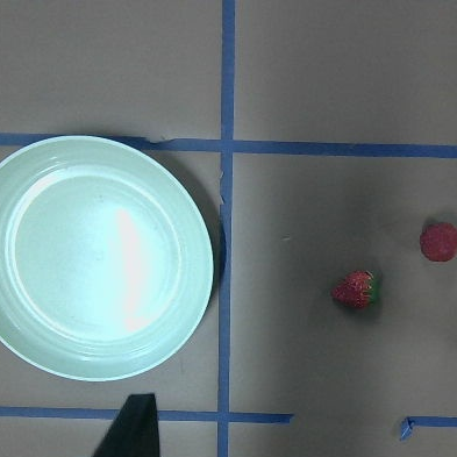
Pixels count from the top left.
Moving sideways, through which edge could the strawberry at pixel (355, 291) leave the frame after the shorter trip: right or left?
Right

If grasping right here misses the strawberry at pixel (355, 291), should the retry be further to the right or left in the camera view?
Right

